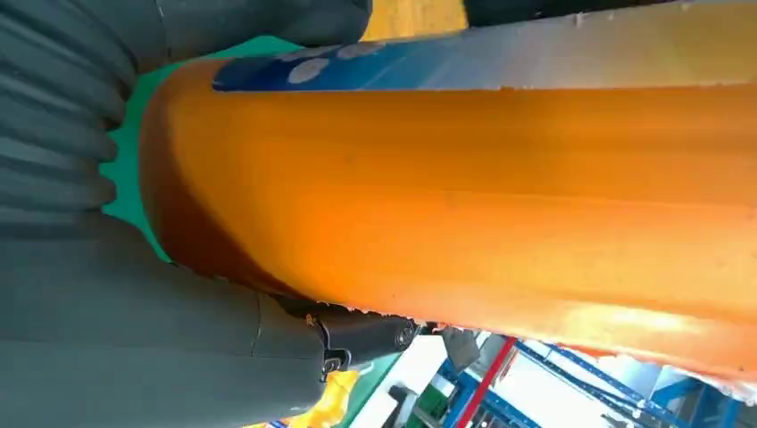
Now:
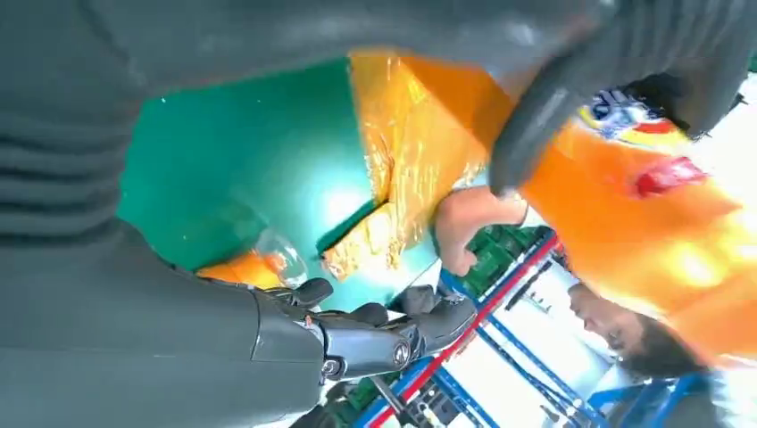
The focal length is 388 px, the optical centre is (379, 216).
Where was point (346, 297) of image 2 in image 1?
hidden
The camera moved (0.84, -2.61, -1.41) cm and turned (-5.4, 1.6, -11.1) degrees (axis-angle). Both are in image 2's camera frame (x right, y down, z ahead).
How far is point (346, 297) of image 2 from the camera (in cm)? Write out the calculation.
In image 1: hidden, so can't triangulate
Depth ≈ 66.6 cm
